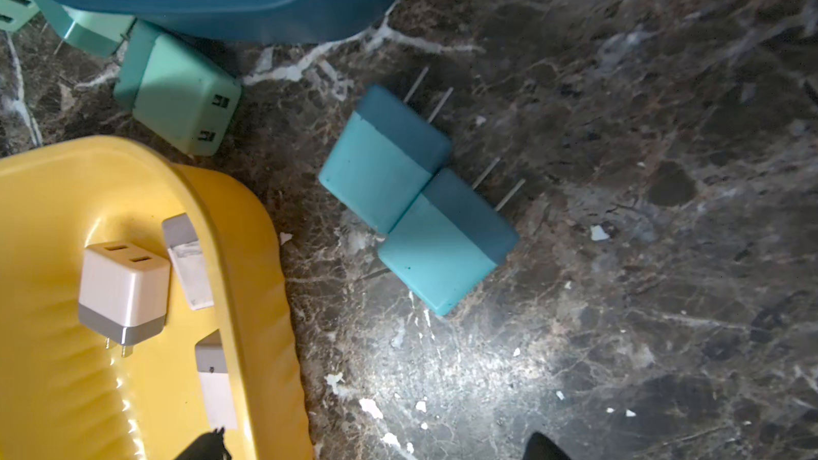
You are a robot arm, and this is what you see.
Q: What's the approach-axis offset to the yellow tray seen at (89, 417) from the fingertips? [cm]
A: 9.0 centimeters
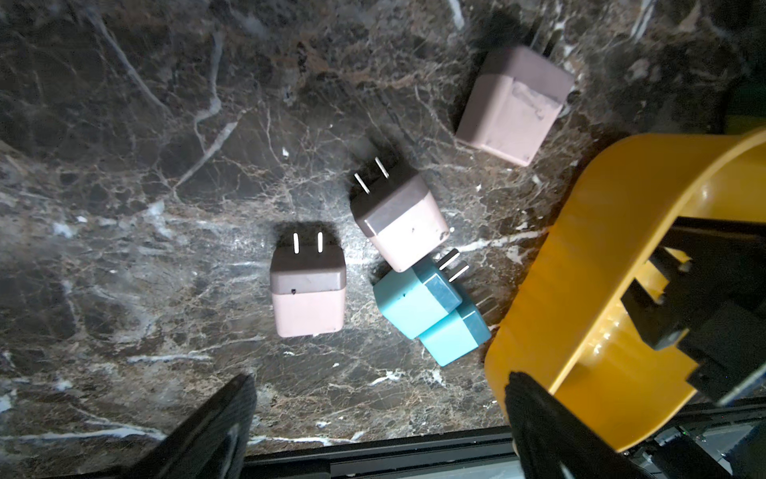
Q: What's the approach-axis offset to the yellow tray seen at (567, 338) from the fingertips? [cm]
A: 5.5 centimeters
